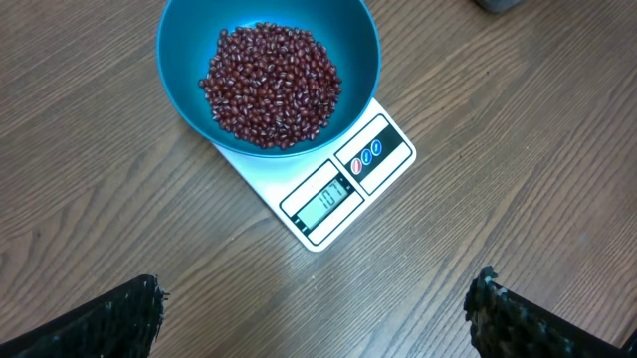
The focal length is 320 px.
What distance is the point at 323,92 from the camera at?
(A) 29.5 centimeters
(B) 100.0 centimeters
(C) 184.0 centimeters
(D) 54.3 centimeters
A
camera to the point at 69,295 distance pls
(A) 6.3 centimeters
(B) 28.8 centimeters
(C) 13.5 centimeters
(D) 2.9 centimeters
B
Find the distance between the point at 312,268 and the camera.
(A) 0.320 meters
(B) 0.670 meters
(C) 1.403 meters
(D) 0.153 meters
A
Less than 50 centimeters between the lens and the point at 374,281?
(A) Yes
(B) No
A
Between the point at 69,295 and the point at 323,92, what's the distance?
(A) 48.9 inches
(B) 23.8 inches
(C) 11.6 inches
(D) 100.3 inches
C
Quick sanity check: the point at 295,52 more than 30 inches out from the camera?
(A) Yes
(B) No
B
